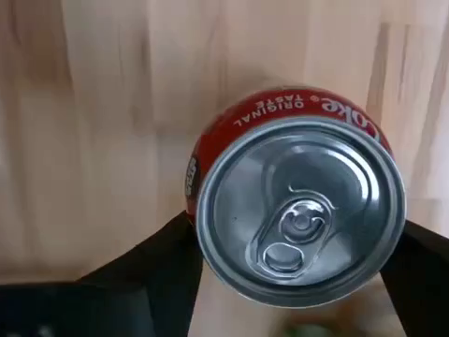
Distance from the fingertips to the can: 1.3 inches.
